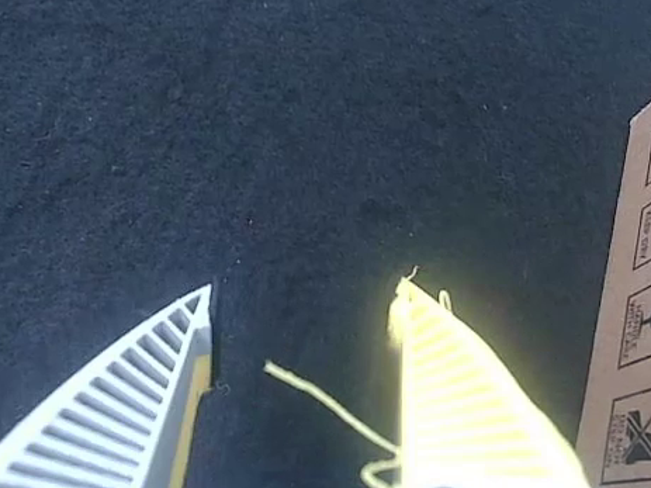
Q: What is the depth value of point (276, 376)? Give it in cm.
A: 17.7
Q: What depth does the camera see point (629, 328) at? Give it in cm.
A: 18.8
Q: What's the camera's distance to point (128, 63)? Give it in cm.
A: 20.6
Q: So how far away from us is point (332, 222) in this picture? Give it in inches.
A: 7.9
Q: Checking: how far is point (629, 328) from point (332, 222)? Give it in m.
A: 0.089
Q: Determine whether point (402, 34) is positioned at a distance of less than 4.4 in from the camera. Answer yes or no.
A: No
